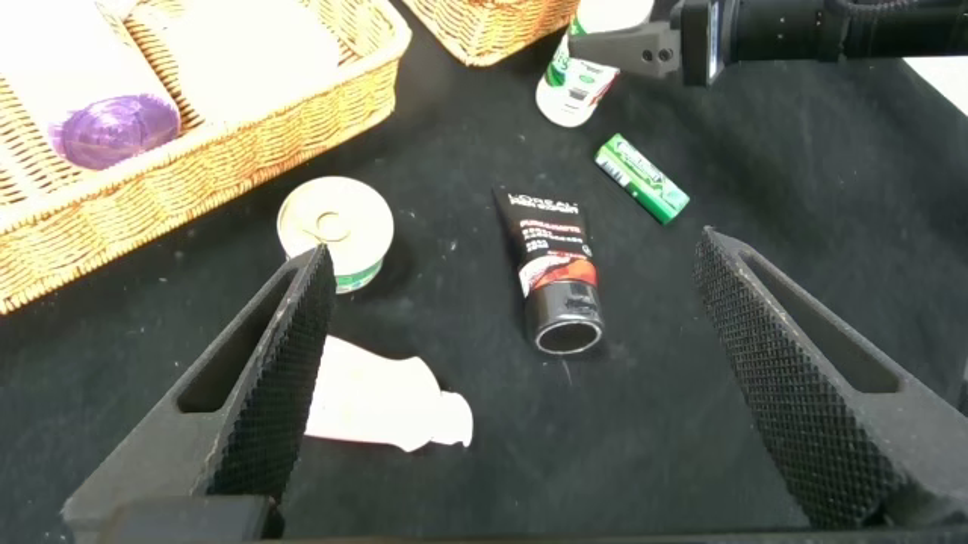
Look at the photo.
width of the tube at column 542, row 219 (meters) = 0.048
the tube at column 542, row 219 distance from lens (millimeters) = 345
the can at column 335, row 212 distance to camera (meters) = 0.289
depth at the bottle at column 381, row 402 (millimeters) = 259
